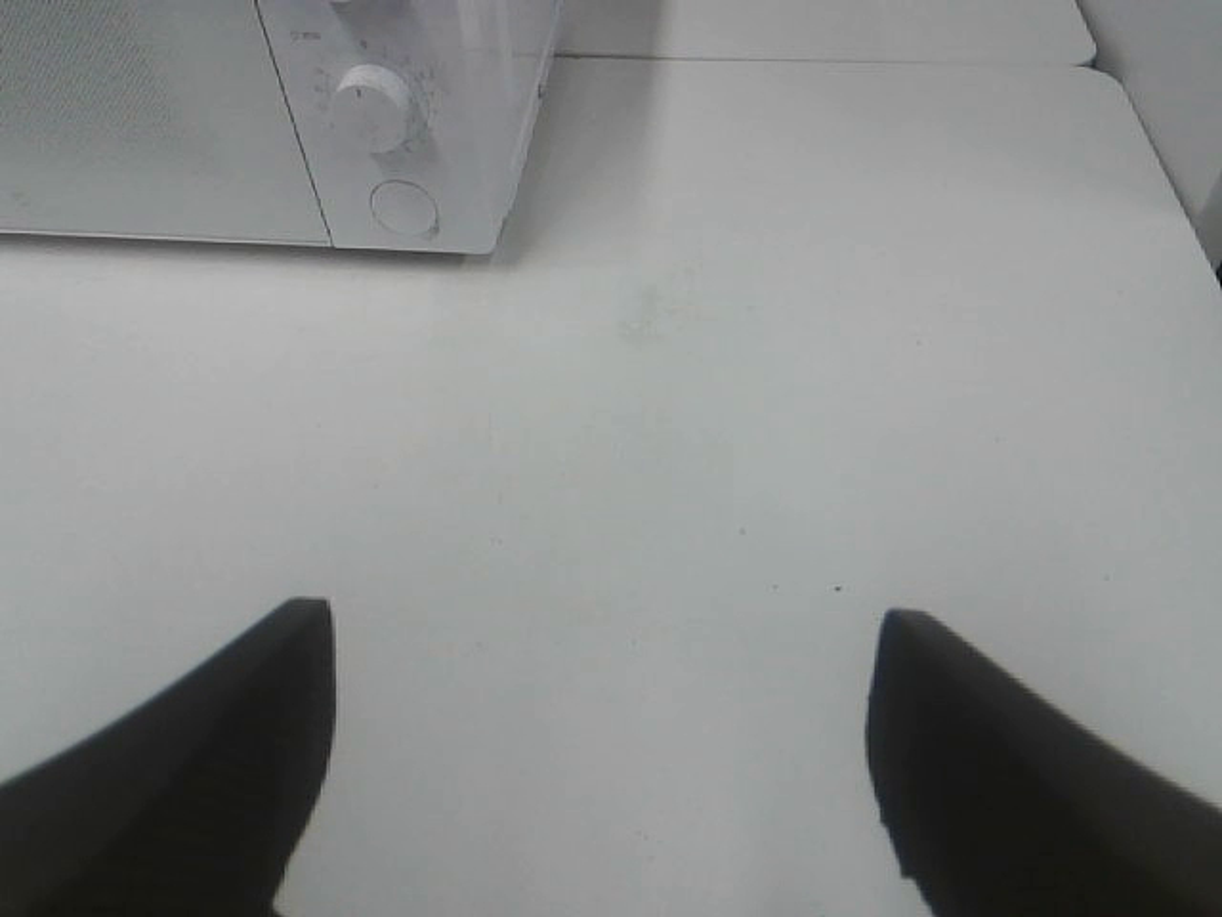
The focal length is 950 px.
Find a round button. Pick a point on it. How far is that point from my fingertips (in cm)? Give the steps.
Where the fingertips would meet: pixel (612, 670), depth ≈ 12.0 cm
Round button: pixel (405, 209), depth ≈ 51.1 cm
Ahead = object depth - fingertip depth = 51.1 - 12.0 = 39.1 cm
Right of the fingertips ≈ -11.0 cm
Down from the fingertips ≈ -14.5 cm
Distance = √(ahead² + right² + down²) = √(39.1² + (-11.0)² + (-14.5)²) = 43.1 cm
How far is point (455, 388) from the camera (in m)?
0.486
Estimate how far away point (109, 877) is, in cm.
6.0
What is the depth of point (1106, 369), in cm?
48.1
